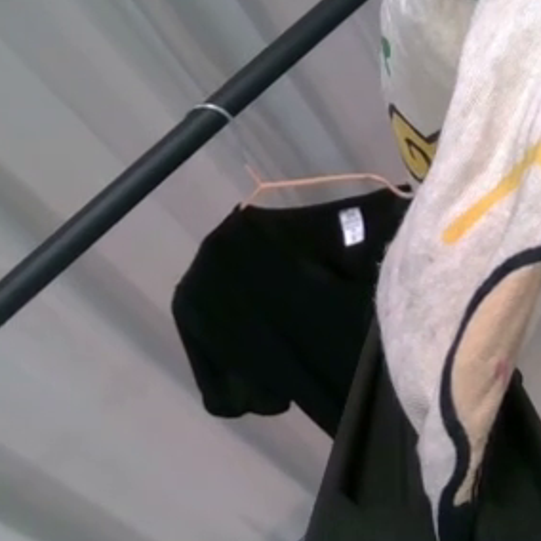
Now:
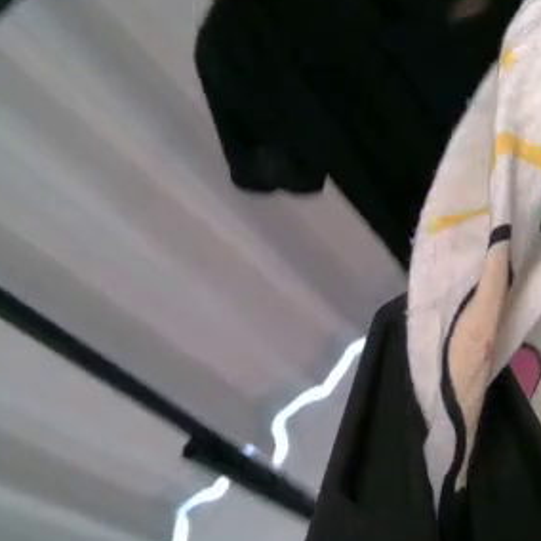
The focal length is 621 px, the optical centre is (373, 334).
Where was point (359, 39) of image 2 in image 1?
[316, 298]
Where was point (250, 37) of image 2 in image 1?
[221, 295]
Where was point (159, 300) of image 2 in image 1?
[125, 497]
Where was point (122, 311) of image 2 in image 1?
[87, 511]
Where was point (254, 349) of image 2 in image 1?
[220, 539]
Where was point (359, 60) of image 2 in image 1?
[317, 312]
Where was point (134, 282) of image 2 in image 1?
[101, 482]
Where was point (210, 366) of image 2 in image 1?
out of view
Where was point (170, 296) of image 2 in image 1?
[137, 493]
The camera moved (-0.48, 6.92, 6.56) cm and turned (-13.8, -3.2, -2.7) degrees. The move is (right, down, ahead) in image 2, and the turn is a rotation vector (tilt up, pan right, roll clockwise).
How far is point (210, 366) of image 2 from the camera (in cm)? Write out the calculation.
Match in image 1: out of view, so can't triangulate
Estimated depth ≈ 150.4 cm
